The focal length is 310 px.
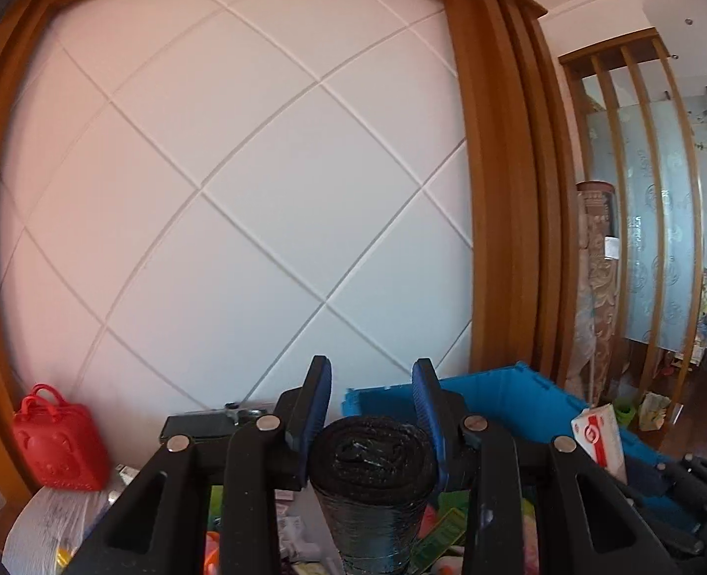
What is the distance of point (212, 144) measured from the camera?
57.4cm

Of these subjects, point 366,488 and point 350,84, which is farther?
point 350,84

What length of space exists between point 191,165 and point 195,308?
32.4cm

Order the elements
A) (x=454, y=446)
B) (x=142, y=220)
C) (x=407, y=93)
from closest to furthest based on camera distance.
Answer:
(x=454, y=446) → (x=142, y=220) → (x=407, y=93)

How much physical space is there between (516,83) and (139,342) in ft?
3.753

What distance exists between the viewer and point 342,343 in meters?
0.752

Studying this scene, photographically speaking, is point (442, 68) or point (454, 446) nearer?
point (454, 446)

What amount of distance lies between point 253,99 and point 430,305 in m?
0.713

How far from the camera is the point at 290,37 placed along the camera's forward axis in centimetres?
54.7

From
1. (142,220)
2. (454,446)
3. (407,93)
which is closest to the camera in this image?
(454,446)

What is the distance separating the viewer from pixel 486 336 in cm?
73.3

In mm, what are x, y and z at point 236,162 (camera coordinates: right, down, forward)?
(-253, -265, 580)

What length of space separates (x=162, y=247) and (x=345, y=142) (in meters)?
0.491

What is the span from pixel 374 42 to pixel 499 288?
75.5cm

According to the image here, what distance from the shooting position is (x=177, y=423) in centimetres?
58.0

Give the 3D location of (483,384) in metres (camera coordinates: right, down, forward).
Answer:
(0.293, 0.222, 0.626)

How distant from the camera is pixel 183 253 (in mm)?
612

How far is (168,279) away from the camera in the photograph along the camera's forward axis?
1.982 feet

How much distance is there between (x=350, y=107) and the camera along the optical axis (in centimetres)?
64.3

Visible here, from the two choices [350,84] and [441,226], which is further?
[441,226]

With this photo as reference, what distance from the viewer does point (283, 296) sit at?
2.348 feet

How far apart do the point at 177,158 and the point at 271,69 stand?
12.01 inches

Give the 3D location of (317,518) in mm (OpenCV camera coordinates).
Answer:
(-84, 489, 510)
